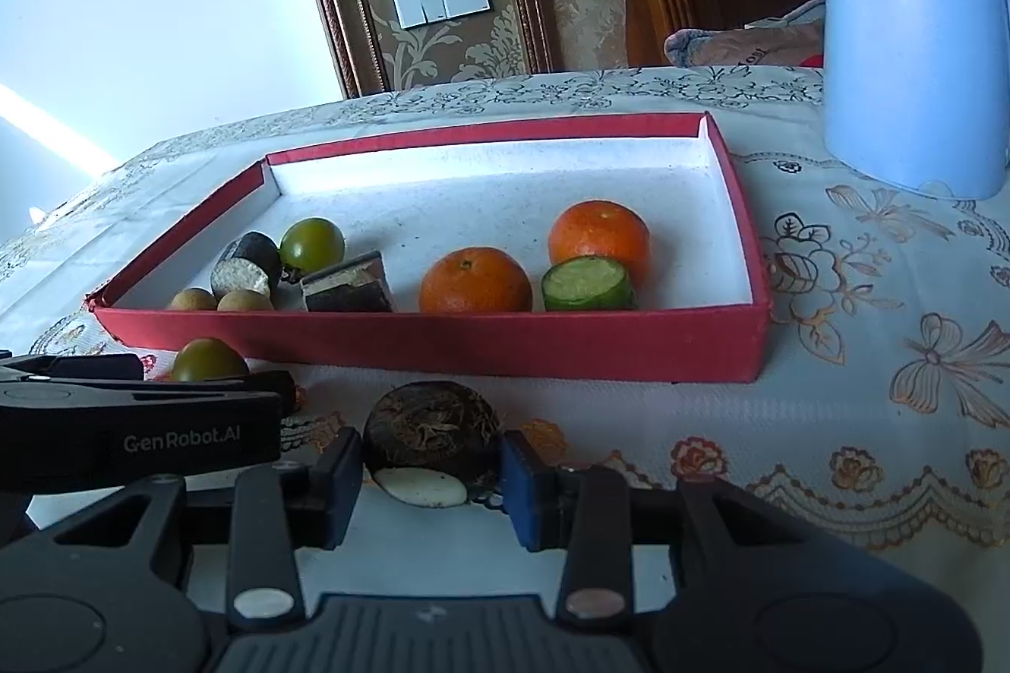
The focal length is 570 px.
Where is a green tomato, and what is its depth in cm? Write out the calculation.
Position in the image: (310, 244)
Opposite edges: (280, 256), (342, 234)
Span in the image = √((342 - 280)² + (256 - 234)²) = 66 px
Physical span ≈ 3.4 cm
Distance = focal length × physical span / span in the image = 570 × 3.4 / 66 = 29.4 cm
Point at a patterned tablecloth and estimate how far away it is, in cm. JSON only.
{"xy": [903, 354], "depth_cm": 15.5}
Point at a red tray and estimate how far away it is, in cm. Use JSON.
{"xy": [446, 354], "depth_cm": 20.2}
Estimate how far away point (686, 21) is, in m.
0.980
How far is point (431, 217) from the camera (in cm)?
32.5
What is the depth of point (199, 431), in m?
0.137
